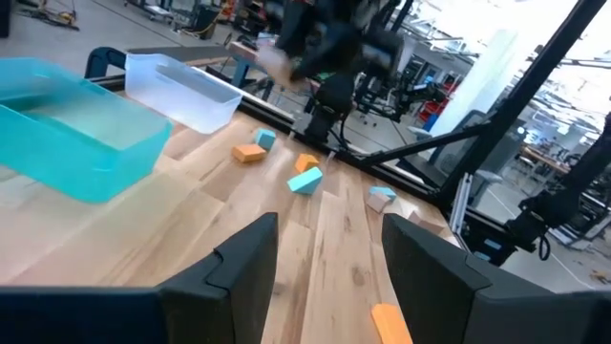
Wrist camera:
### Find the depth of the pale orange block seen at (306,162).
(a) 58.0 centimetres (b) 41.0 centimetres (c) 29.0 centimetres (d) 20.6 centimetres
(a)

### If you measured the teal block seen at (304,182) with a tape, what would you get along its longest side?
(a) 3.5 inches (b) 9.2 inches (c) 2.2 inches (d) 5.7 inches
(c)

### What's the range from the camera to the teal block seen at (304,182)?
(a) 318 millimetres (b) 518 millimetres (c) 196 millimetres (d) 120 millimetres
(b)

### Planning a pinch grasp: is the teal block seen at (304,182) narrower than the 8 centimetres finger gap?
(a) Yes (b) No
(a)

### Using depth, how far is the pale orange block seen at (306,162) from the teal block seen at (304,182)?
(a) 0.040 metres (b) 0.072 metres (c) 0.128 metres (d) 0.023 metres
(b)

